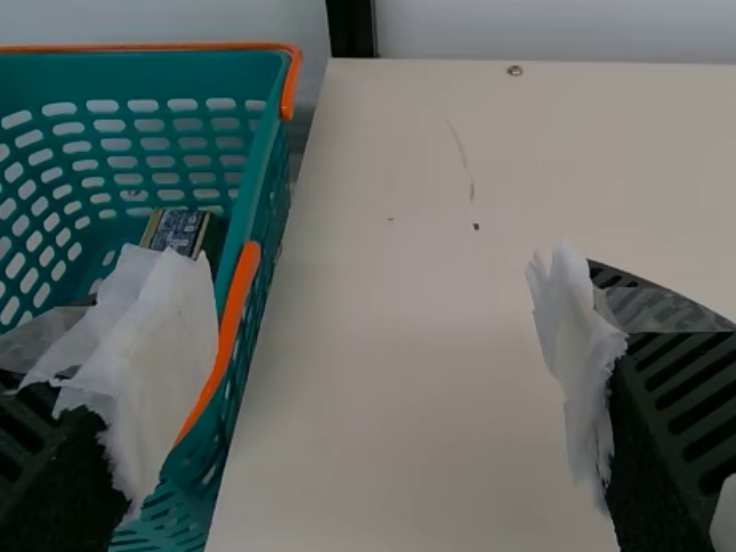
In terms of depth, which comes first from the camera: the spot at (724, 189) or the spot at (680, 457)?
The spot at (680, 457).
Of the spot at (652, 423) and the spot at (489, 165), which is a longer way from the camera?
The spot at (489, 165).
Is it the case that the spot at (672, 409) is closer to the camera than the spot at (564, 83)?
Yes.
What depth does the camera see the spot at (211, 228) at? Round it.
22in.
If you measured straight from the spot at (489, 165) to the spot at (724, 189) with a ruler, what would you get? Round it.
7in.
